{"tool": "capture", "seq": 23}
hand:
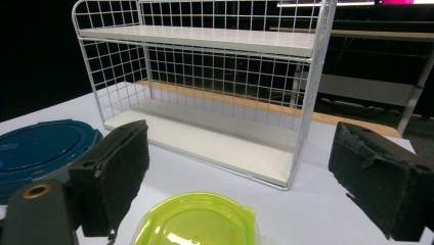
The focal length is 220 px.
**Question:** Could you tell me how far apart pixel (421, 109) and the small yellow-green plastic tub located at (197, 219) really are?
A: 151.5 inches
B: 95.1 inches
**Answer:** B: 95.1 inches

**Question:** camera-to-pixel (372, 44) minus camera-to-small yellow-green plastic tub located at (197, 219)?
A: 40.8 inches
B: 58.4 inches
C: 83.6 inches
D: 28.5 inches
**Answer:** B: 58.4 inches

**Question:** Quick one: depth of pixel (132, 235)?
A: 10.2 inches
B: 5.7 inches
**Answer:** A: 10.2 inches

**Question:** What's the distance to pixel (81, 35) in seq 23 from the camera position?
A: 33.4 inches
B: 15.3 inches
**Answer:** B: 15.3 inches

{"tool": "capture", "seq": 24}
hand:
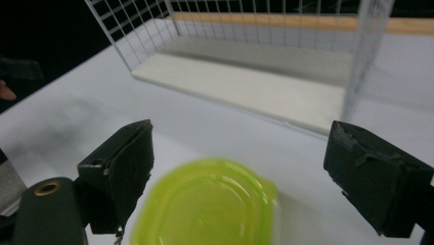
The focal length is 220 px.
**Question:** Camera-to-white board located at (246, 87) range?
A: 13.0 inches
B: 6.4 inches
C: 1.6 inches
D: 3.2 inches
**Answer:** A: 13.0 inches

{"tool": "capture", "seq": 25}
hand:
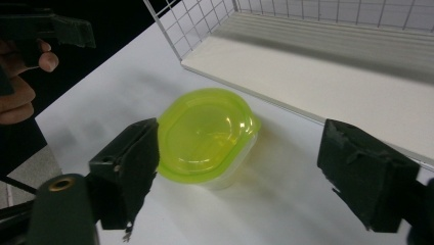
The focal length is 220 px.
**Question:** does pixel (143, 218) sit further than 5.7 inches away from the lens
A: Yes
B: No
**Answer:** A: Yes

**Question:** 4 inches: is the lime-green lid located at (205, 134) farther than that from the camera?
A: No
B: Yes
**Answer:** B: Yes

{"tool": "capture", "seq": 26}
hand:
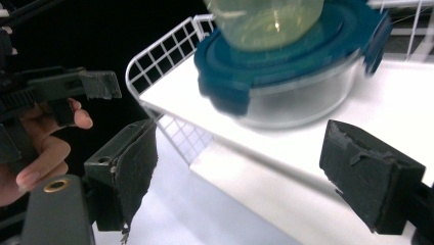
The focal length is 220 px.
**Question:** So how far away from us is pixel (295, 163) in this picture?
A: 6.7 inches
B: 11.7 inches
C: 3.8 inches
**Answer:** A: 6.7 inches

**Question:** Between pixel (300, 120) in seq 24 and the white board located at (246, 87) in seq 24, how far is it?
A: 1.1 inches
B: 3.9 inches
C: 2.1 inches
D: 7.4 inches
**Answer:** B: 3.9 inches

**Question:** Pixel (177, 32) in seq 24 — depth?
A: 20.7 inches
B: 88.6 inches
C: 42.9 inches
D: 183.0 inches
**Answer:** A: 20.7 inches

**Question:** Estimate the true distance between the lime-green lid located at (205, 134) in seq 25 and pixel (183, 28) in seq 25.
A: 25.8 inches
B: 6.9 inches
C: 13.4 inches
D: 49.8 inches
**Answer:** C: 13.4 inches

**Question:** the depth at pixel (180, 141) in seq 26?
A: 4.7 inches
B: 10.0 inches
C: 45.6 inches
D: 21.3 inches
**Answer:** D: 21.3 inches

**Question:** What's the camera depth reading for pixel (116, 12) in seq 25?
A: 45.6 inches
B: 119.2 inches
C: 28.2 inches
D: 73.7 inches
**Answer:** C: 28.2 inches

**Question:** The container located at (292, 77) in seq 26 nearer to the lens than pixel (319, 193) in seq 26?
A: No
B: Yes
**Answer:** B: Yes

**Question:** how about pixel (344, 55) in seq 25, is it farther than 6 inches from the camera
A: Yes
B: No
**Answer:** A: Yes

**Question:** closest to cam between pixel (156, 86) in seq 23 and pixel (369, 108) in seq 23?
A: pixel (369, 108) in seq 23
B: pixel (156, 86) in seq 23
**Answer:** B: pixel (156, 86) in seq 23

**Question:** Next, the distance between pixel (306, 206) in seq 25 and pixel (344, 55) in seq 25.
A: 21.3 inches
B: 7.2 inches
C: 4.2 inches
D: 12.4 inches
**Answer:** B: 7.2 inches

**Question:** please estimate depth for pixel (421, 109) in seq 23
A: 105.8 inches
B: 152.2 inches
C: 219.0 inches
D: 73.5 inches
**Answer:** D: 73.5 inches

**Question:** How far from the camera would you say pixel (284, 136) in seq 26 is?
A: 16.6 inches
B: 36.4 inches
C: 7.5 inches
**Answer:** C: 7.5 inches

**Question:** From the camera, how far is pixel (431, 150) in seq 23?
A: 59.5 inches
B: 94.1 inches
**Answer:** A: 59.5 inches

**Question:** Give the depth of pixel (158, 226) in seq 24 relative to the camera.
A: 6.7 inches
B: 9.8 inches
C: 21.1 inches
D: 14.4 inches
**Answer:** A: 6.7 inches

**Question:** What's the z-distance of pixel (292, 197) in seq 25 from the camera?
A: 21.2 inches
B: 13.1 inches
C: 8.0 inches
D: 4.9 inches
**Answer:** C: 8.0 inches

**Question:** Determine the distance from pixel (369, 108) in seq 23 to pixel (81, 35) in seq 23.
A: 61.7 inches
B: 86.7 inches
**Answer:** B: 86.7 inches

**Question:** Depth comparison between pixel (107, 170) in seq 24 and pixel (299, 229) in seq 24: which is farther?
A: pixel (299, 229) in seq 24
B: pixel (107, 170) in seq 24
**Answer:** A: pixel (299, 229) in seq 24

